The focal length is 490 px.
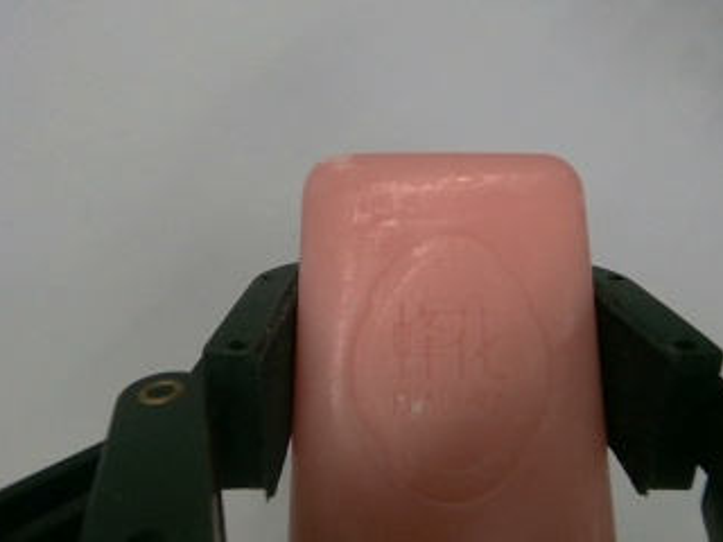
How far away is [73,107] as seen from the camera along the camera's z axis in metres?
0.210

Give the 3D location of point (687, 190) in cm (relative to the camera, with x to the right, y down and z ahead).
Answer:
(12.5, -3.1, 18.1)

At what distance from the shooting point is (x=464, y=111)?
0.653 ft

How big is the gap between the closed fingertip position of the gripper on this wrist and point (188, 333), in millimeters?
97

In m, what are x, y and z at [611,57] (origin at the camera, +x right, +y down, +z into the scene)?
(0.107, -0.092, 0.205)

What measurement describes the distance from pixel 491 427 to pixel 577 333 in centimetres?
2.1

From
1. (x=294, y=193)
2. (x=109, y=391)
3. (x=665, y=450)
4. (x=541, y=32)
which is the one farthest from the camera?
(x=541, y=32)

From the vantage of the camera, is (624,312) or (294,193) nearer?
(624,312)

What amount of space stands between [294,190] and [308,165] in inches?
0.47

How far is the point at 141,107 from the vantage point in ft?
0.685

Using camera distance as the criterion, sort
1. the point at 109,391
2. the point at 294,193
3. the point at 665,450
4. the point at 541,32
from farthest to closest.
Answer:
the point at 541,32 → the point at 294,193 → the point at 109,391 → the point at 665,450

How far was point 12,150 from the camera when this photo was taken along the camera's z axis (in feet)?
0.671

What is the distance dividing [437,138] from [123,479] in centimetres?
17.1

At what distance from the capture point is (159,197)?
0.634 ft

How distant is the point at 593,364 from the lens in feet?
0.261

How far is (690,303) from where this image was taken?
0.545ft

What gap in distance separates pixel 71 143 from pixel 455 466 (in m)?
0.203

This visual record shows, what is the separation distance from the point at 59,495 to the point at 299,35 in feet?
0.670

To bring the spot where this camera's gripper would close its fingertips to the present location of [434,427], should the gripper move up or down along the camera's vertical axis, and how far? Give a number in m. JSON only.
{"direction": "down", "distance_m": 0.017}

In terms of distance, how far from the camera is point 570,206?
0.273 ft

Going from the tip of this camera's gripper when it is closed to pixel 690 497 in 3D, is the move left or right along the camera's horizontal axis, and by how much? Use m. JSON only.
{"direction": "right", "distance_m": 0.086}

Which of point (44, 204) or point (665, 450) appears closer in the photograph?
point (665, 450)

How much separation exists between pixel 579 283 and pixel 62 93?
0.224 meters

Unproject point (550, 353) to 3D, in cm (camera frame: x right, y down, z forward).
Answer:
(3.0, 1.3, 7.8)

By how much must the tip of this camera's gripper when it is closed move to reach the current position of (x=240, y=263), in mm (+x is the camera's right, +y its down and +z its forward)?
(-59, -10, 68)

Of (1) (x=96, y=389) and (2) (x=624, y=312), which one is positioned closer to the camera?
(2) (x=624, y=312)

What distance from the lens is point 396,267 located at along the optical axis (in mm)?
81
